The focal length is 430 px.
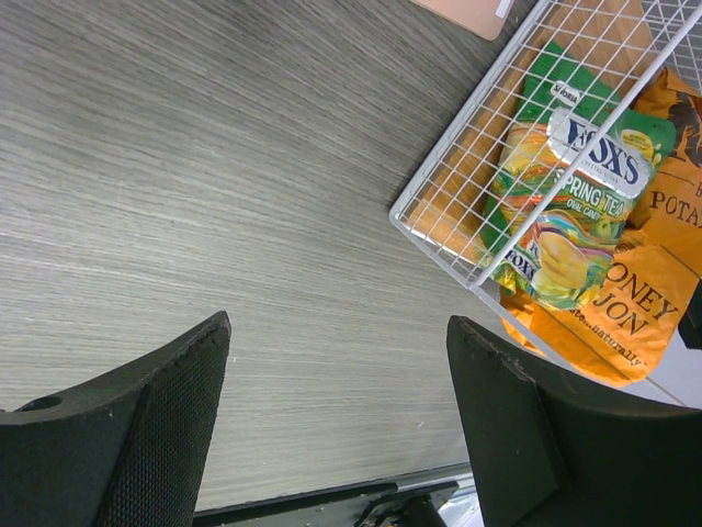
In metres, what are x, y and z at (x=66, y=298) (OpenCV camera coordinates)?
(-0.137, 0.015, 0.204)

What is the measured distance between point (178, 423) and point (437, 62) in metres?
0.21

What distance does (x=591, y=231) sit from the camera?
26.7 cm

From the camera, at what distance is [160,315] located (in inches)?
9.31

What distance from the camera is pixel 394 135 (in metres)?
0.24

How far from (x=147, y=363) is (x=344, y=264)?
19.5 centimetres

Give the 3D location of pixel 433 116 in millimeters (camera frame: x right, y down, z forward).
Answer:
(48, -87, 250)

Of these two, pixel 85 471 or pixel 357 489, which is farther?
pixel 357 489

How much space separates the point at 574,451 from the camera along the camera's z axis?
0.07 meters

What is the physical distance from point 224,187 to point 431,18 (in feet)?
0.44

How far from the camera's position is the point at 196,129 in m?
0.19

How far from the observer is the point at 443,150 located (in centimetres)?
25.8

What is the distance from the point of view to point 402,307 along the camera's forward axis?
13.48 inches

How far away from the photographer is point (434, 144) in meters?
0.26

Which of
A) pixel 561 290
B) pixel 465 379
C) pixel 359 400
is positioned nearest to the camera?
pixel 465 379

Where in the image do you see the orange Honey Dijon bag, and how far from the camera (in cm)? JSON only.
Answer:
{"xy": [647, 307], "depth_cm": 29.6}

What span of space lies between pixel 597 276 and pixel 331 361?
0.20 metres

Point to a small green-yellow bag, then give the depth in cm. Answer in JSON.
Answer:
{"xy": [570, 198], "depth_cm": 26.2}

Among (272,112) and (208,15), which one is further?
(272,112)
